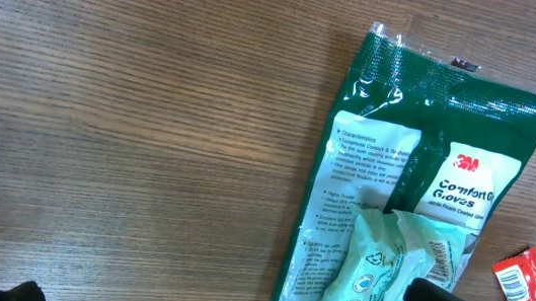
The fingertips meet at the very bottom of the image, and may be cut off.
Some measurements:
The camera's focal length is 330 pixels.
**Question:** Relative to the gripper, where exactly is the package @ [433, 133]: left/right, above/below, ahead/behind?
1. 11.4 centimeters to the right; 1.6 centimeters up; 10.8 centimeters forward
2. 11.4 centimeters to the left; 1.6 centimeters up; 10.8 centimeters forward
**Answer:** 1. 11.4 centimeters to the right; 1.6 centimeters up; 10.8 centimeters forward

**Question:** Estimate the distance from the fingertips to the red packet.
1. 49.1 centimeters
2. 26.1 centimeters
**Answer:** 2. 26.1 centimeters

